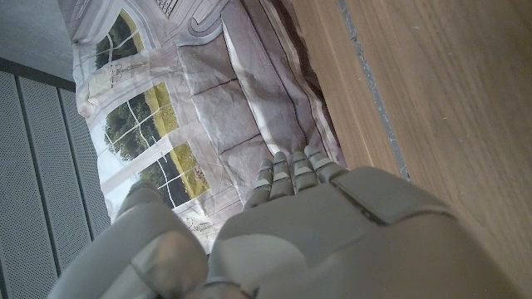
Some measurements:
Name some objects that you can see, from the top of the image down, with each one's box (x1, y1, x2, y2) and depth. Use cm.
1. brown wooden panel: [292, 0, 399, 175], 36.4 cm
2. gray perforated panel: [20, 78, 91, 269], 110.8 cm
3. gray perforated panel: [60, 90, 110, 238], 127.7 cm

